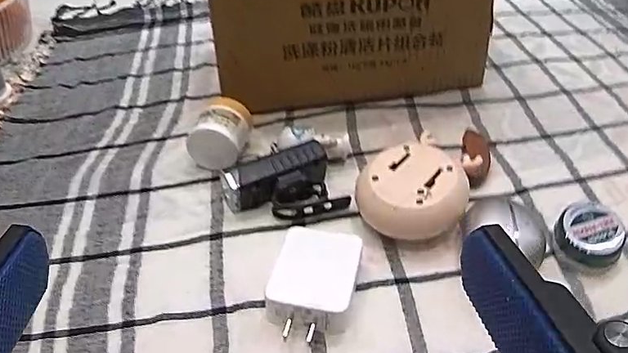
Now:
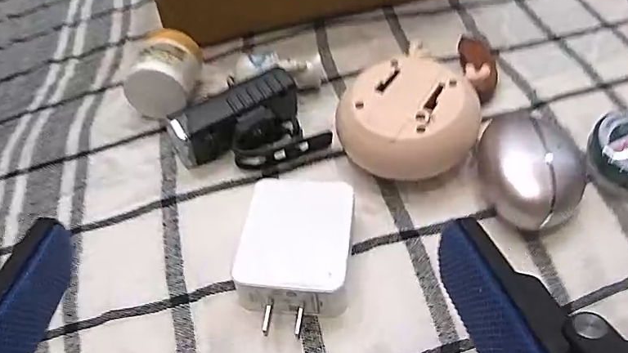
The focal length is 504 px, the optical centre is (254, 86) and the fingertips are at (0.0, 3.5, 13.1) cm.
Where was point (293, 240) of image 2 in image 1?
[314, 273]
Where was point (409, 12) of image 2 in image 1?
[426, 103]
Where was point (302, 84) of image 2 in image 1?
[332, 156]
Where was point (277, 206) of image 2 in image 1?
[303, 247]
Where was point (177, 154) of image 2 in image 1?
[224, 200]
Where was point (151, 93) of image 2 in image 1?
[209, 149]
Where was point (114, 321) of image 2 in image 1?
[164, 322]
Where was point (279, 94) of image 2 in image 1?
[313, 162]
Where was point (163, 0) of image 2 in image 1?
[225, 72]
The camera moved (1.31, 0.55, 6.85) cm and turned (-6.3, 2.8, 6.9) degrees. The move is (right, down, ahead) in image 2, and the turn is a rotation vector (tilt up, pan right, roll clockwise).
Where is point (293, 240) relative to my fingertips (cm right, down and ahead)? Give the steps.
Match in image 1: (314, 273)
Lens distortion: too large to triangulate
Depth by eye ≈ 19.0 cm
Right of the camera ≈ 1.5 cm
Down from the camera ≈ 6.0 cm
From the fingertips = (right, down, depth) - fingertips = (1.5, 6.0, 19.0) - (0.0, 3.5, 13.1) = (1.5, 2.5, 5.9) cm
Is that point where the fingertips would close? no
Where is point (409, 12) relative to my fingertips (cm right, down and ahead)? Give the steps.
Match in image 1: (426, 103)
Lens distortion: too large to triangulate
Depth by eye ≈ 34.7 cm
Right of the camera ≈ 11.1 cm
Down from the camera ≈ -5.3 cm
From the fingertips = (right, down, depth) - fingertips = (11.1, -5.3, 34.7) - (0.0, 3.5, 13.1) = (11.1, -8.8, 21.6) cm
Is that point where the fingertips would close? no
